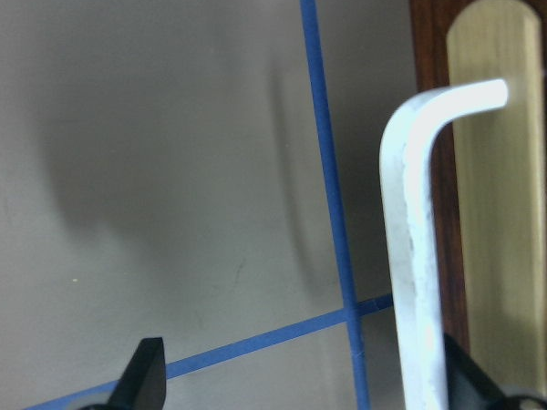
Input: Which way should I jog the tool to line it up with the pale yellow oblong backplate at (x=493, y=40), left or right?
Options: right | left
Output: right
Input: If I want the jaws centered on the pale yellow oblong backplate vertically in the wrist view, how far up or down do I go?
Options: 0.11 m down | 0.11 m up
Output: 0.11 m up
